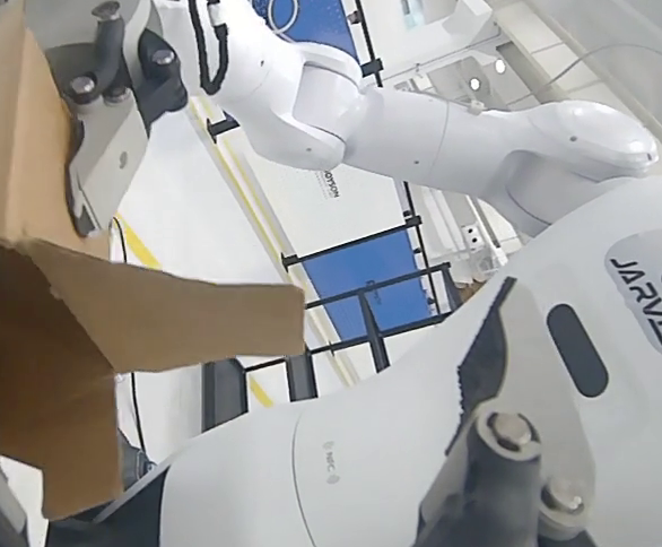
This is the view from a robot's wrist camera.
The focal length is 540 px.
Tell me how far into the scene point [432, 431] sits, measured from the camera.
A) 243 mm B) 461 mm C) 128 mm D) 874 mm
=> B
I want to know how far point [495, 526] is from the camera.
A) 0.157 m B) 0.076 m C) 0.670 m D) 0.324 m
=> B
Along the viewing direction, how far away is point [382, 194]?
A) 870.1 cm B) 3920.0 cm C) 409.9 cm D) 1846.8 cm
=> C
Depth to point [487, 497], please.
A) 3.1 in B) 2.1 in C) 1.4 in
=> A
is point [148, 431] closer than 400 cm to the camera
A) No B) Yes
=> B
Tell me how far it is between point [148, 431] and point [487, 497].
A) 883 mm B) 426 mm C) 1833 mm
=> C
